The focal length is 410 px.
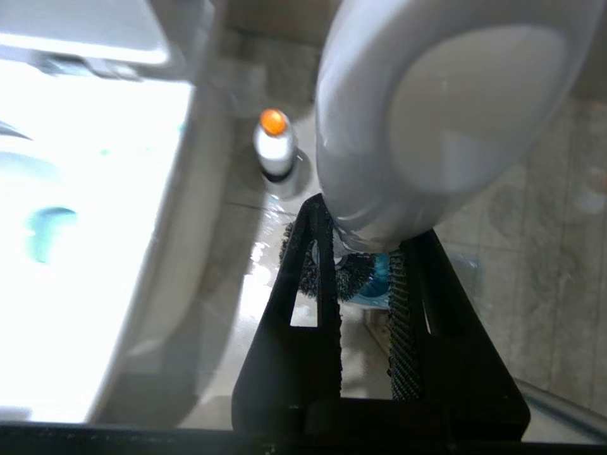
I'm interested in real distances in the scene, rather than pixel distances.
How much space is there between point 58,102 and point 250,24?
0.553 meters

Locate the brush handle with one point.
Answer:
[446, 114]

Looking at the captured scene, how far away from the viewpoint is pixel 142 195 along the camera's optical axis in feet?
1.270

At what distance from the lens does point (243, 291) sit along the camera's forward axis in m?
0.799

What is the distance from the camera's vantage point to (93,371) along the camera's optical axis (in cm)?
37.5

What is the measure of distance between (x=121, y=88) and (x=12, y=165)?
0.671 ft

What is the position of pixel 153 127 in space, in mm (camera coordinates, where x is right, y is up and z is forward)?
(-142, 96, 393)

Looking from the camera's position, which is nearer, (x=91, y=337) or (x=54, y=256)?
(x=91, y=337)

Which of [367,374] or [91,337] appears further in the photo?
[367,374]

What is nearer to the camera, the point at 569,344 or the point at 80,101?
the point at 80,101

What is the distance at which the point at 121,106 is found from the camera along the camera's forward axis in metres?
0.395

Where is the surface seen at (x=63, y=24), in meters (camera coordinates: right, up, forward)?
(-0.192, 0.163, 0.332)

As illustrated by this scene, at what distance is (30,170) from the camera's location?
1.643 ft

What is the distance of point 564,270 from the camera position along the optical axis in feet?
2.533

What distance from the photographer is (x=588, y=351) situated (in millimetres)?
751

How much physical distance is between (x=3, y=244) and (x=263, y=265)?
0.412m

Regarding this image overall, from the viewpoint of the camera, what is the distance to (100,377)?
1.225 ft

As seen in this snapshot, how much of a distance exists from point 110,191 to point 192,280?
1.349ft

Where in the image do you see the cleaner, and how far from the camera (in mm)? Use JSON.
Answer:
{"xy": [274, 148], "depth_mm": 590}
